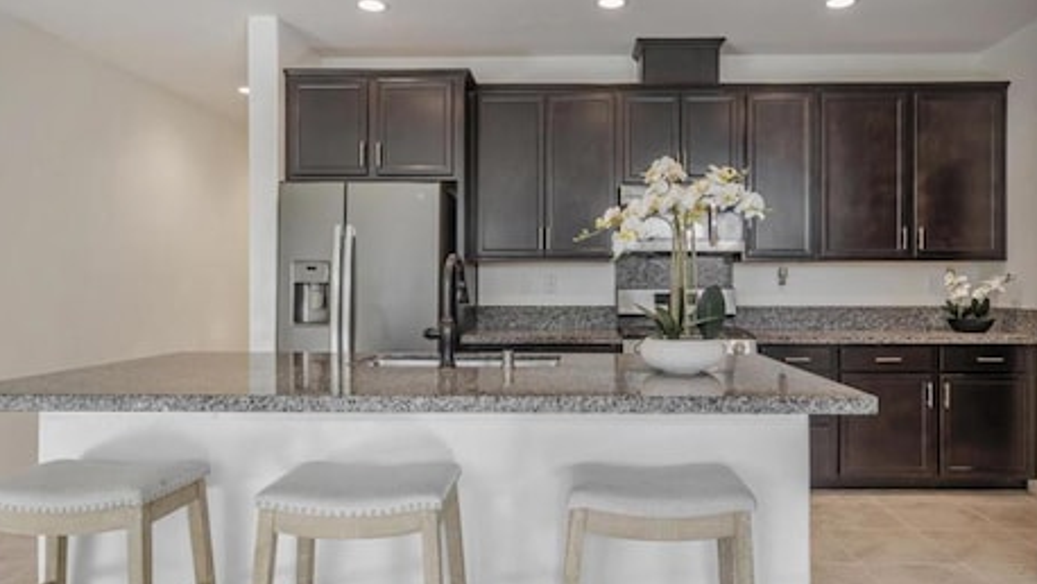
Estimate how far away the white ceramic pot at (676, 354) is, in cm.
200.4
